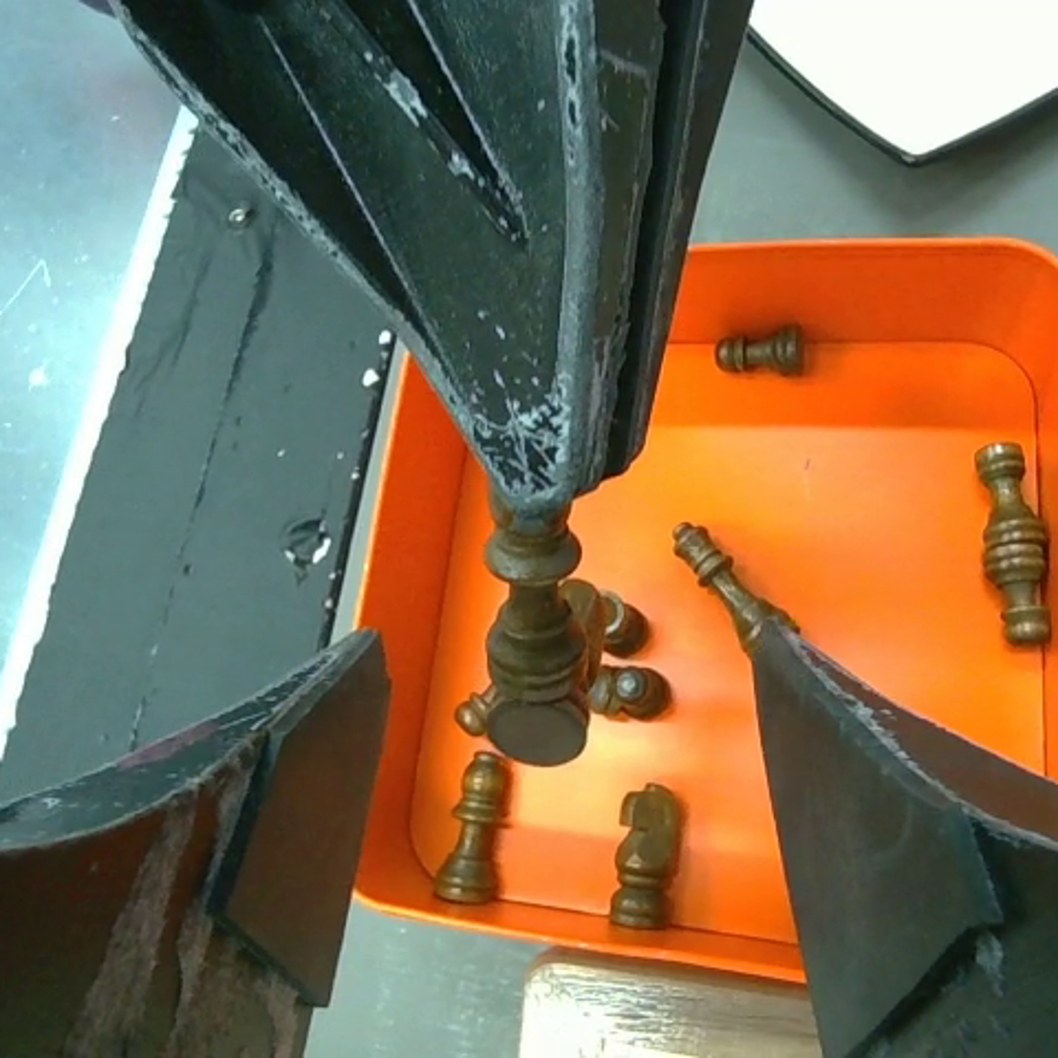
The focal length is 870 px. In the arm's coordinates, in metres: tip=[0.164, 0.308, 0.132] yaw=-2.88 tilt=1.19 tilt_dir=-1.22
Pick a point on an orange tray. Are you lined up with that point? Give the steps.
Orange tray: at (829, 479)
Where the gripper would land if lowered straight down: (571, 653)
Offset right in the image ≈ 0.056 m
Offset up in the image ≈ 0.074 m
Image right, in the arm's axes = (cos(yaw), sin(yaw)) = (cos(-2.88), sin(-2.88)) = (-0.966, -0.259)
Image up, in the arm's axes = (-sin(yaw), cos(yaw)) = (0.259, -0.966)
Move = offset right × image right + offset up × image up = 0.056 × (-0.966, -0.259) + 0.074 × (0.259, -0.966) = (-0.035, -0.086) m
Goal = tip + move = (0.164, 0.308) + (-0.035, -0.086) = (0.129, 0.222) m
Distance to move = √((-0.035)² + (-0.086)²) = 0.093 m
Lined up (within 0.02 m)? 0.093 ≥ 0.02, so no
